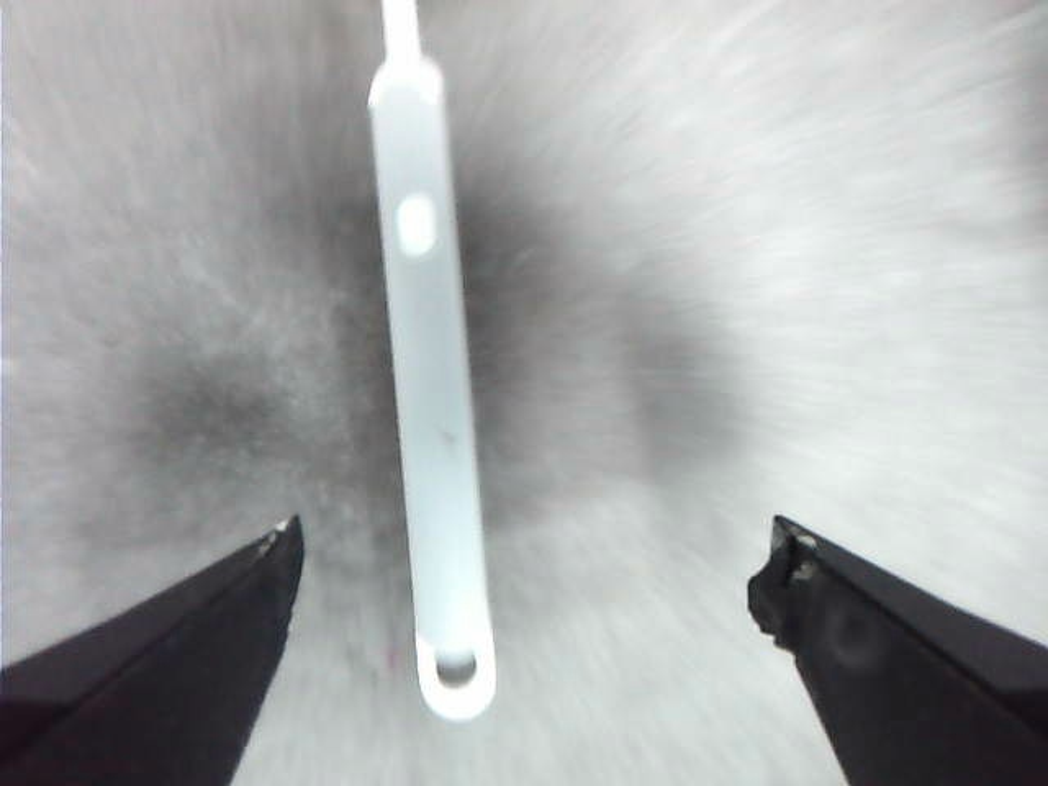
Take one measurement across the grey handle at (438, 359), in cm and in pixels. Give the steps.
Actual size ≈ 2.0 cm
Edges: (391, 363), (466, 357)
Size in pixels = √((466 − 391)² + (363 − 357)²) = 75 px
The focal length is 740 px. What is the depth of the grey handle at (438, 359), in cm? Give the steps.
Depth = focal length × actual size ÷ size in pixels = 740 × 2.0 ÷ 75 = 19.7 cm
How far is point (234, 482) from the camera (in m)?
0.19
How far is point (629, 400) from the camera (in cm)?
21.6
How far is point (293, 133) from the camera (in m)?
0.21
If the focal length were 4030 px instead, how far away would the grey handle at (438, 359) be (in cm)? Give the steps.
Depth = focal length × actual size ÷ size in pixels = 4030 × 2.0 ÷ 75 = 107.5 cm
